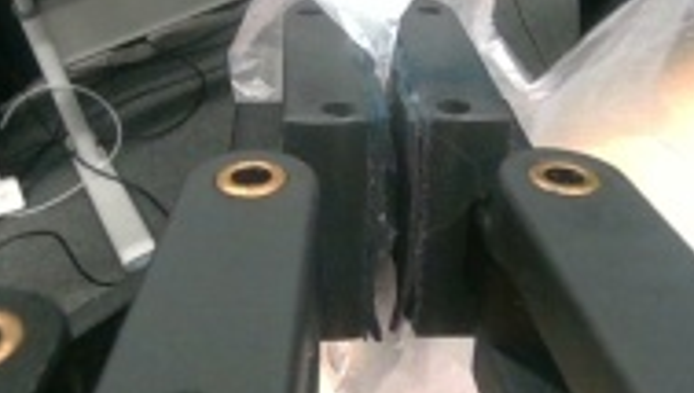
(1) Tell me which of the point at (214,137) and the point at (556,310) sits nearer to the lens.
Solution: The point at (556,310) is nearer.
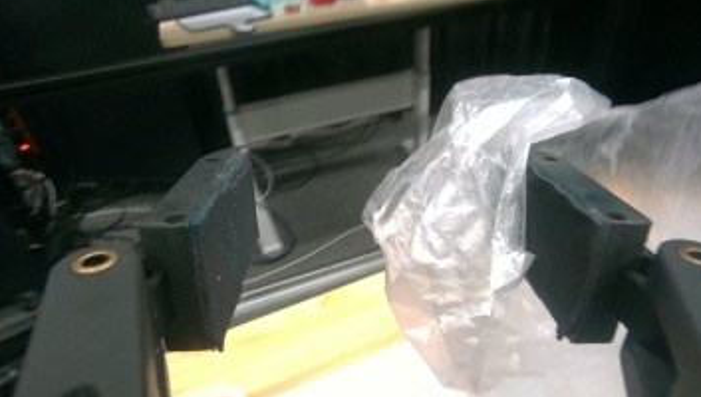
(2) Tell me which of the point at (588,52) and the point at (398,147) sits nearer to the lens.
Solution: The point at (588,52) is nearer.
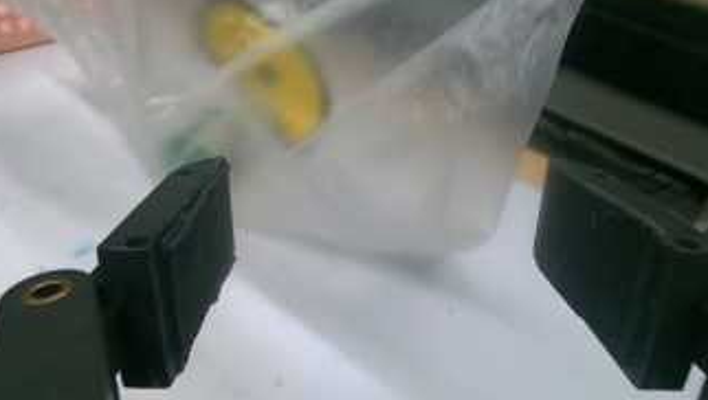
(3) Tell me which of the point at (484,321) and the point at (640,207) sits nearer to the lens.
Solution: The point at (640,207) is nearer.
